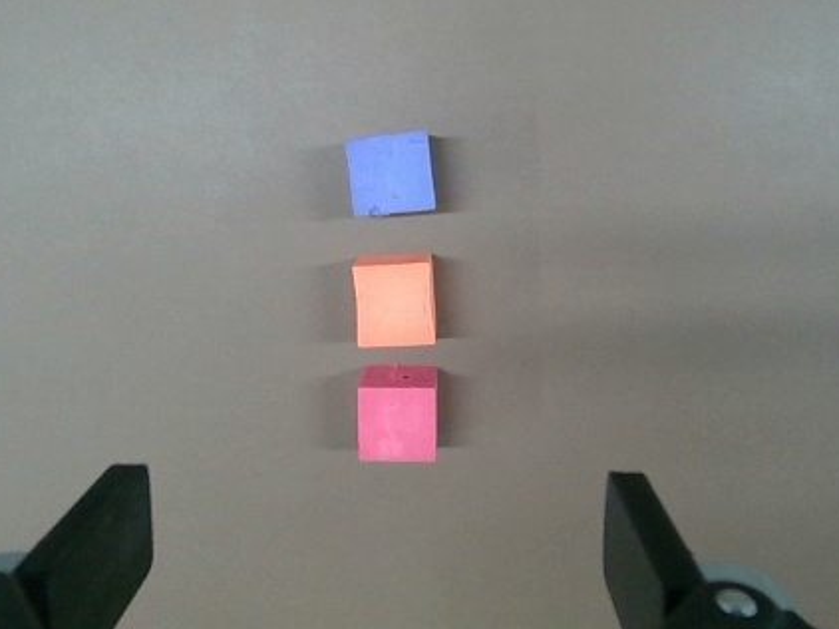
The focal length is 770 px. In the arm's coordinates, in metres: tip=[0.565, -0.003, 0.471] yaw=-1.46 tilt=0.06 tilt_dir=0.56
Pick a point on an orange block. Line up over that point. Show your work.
Orange block: at (392, 283)
Spot straight below the gripper: (428, 284)
Error right in the picture ≈ -0.028 m
Error up in the picture ≈ 0.001 m
Picture right, in the arm's axes = (cos(yaw), sin(yaw)) = (cos(-1.46), sin(-1.46)) = (0.111, -0.994)
Picture up, in the arm's axes = (-sin(yaw), cos(yaw)) = (0.994, 0.111)
Move = error right × picture right + error up × picture up = -0.028 × (0.111, -0.994) + 0.001 × (0.994, 0.111) = (-0.002, 0.028) m
New position = tip + move = (0.565, -0.003) + (-0.002, 0.028) = (0.563, 0.025) m
Distance to move = √((-0.002)² + 0.028²) = 0.028 m
Lined up before moving (within 0.02 m)? 0.028 ≥ 0.02, so no
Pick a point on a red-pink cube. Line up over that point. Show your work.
Red-pink cube: at (396, 395)
Spot straight below the gripper: (428, 284)
Error right in the picture ≈ -0.027 m
Error up in the picture ≈ -0.086 m
Picture right, in the arm's axes = (cos(yaw), sin(yaw)) = (cos(-1.46), sin(-1.46)) = (0.111, -0.994)
Picture up, in the arm's axes = (-sin(yaw), cos(yaw)) = (0.994, 0.111)
Move = error right × picture right + error up × picture up = -0.027 × (0.111, -0.994) + (-0.086) × (0.994, 0.111) = (-0.088, 0.017) m
New position = tip + move = (0.565, -0.003) + (-0.088, 0.017) = (0.477, 0.014) m
Distance to move = √((-0.088)² + 0.017²) = 0.090 m
Lined up before moving (within 0.02 m)? 0.090 ≥ 0.02, so no
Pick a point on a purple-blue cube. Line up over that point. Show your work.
Purple-blue cube: at (392, 180)
Spot straight below the gripper: (428, 284)
Error right in the picture ≈ -0.025 m
Error up in the picture ≈ 0.079 m
Picture right, in the arm's axes = (cos(yaw), sin(yaw)) = (cos(-1.46), sin(-1.46)) = (0.111, -0.994)
Picture up, in the arm's axes = (-sin(yaw), cos(yaw)) = (0.994, 0.111)
Move = error right × picture right + error up × picture up = -0.025 × (0.111, -0.994) + 0.079 × (0.994, 0.111) = (0.076, 0.034) m
New position = tip + move = (0.565, -0.003) + (0.076, 0.034) = (0.641, 0.031) m
Distance to move = √(0.076² + 0.034²) = 0.083 m
Lined up before moving (within 0.02 m)? 0.083 ≥ 0.02, so no
